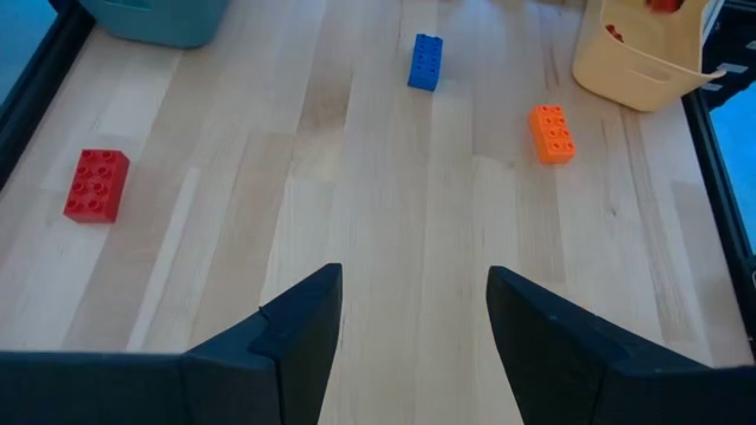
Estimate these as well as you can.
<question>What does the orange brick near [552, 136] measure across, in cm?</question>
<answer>about 3.6 cm</answer>
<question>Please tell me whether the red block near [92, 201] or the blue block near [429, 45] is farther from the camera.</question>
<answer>the blue block</answer>
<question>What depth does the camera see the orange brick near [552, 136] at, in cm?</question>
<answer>about 41.4 cm</answer>
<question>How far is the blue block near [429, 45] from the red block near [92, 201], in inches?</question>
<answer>about 14.9 in</answer>
